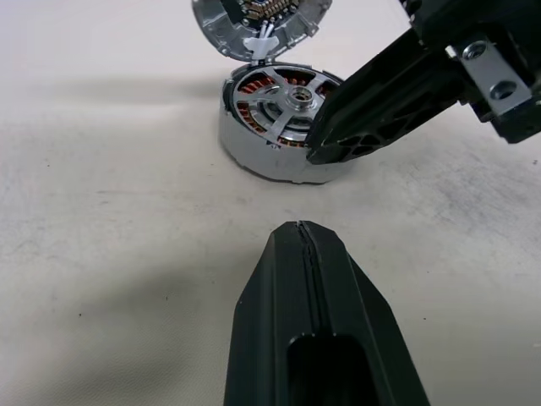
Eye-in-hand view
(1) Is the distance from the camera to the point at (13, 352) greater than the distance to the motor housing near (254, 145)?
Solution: No.
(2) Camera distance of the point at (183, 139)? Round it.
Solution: 21 centimeters.
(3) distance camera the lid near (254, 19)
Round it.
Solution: 19 centimeters.
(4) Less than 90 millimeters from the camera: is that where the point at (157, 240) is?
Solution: No.
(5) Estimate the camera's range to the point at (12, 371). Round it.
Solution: 11 centimeters.
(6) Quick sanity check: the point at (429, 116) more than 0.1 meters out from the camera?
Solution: Yes.
